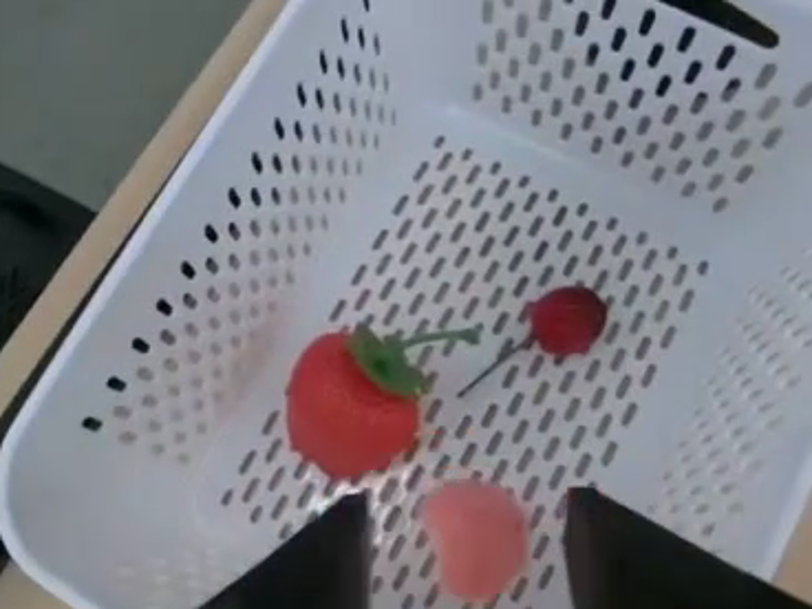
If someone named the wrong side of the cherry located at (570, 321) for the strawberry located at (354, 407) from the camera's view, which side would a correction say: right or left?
left
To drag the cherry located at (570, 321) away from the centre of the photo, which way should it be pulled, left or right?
right
